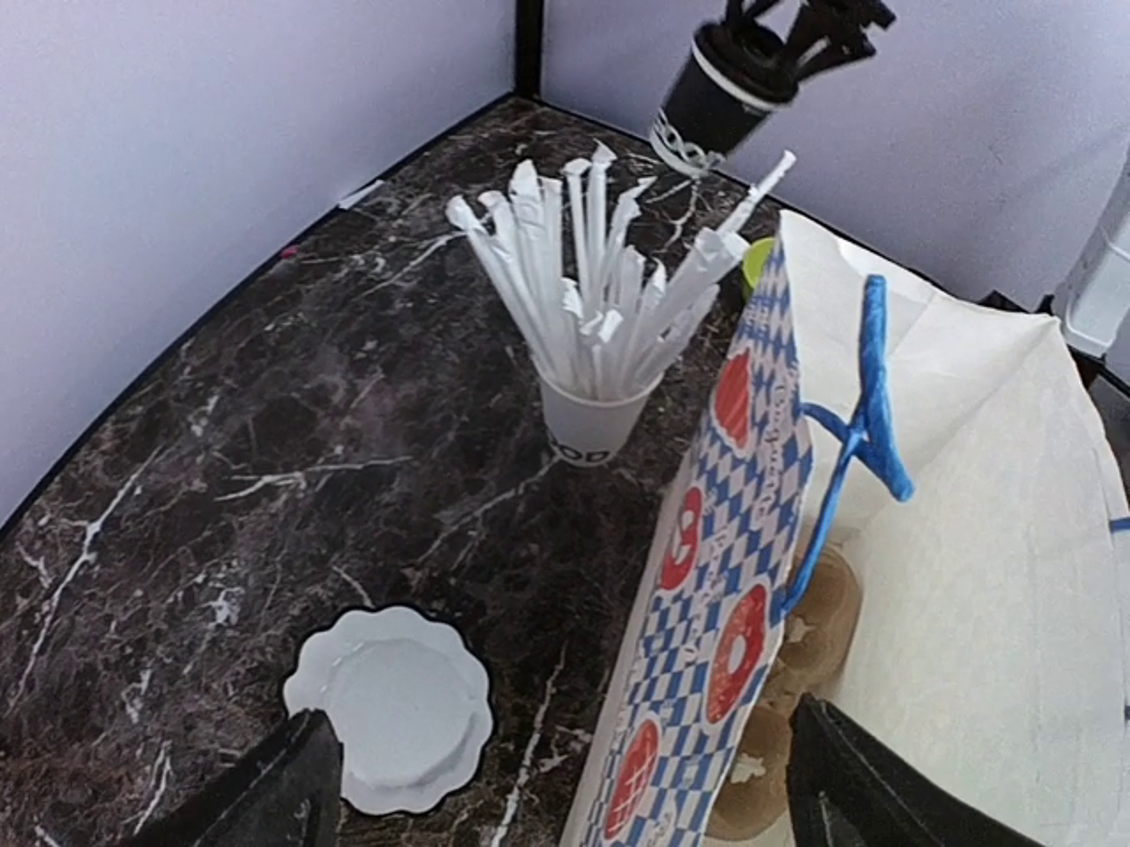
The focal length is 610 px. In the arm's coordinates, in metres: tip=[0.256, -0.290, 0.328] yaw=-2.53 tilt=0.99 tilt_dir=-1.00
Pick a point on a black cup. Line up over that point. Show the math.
Black cup: at (731, 87)
Going straight down, the gripper lands at: (535, 766)
Gap right in the image ≈ 0.131 m
Gap up in the image ≈ 0.393 m
Image right, in the arm's axes = (cos(yaw), sin(yaw)) = (cos(-2.53), sin(-2.53)) = (-0.819, -0.574)
Image up, in the arm's axes = (-sin(yaw), cos(yaw)) = (0.574, -0.819)
Move = gap right × image right + gap up × image up = 0.131 × (-0.819, -0.574) + 0.393 × (0.574, -0.819) = (0.118, -0.397) m
Target = tip + move = (0.256, -0.290) + (0.118, -0.397) = (0.374, -0.687) m
Length of the move = √(0.118² + (-0.397)²) = 0.414 m
Already lined up (within 0.02 m)? 0.414 ≥ 0.02, so no
